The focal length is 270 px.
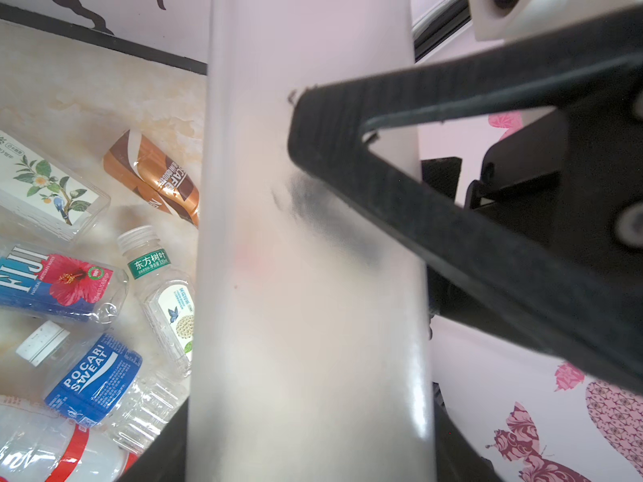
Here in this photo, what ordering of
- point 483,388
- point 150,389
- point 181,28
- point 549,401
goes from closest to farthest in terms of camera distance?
point 150,389 < point 181,28 < point 549,401 < point 483,388

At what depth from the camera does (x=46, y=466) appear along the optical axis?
0.208 metres

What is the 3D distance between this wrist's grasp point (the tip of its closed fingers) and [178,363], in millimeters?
248

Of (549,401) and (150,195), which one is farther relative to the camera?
(549,401)

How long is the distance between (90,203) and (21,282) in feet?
0.265

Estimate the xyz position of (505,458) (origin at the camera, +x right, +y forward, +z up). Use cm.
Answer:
(40.1, 63.9, -44.6)

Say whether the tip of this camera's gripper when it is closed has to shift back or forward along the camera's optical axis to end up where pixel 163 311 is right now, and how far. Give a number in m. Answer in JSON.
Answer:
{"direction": "forward", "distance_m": 0.181}

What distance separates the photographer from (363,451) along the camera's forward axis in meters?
0.059

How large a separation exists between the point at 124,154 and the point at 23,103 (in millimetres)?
127

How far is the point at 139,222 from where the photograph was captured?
33.0 cm

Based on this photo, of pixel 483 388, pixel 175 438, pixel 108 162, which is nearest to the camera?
pixel 175 438

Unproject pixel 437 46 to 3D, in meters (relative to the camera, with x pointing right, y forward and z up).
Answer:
(0.252, 0.589, 0.398)

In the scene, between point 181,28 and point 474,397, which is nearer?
point 181,28

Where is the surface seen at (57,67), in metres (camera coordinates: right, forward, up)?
(-0.324, 0.301, 0.198)

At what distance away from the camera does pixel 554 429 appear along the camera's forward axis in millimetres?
569

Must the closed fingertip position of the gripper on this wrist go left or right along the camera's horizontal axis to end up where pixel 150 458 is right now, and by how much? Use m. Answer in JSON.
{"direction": "left", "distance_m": 0.029}

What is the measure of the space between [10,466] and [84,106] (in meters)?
0.344

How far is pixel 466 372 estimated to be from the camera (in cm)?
66.8

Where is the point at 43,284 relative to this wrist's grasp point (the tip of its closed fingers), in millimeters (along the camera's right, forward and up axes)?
(-237, 126, 11)

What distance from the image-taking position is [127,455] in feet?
0.845

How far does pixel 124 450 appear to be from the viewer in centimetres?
25.9

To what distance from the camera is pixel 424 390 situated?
0.064m

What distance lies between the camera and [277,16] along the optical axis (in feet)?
0.210

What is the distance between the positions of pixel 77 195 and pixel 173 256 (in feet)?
0.414

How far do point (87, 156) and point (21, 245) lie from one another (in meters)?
0.134

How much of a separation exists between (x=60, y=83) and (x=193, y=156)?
166mm

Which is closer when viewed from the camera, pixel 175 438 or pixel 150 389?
pixel 175 438
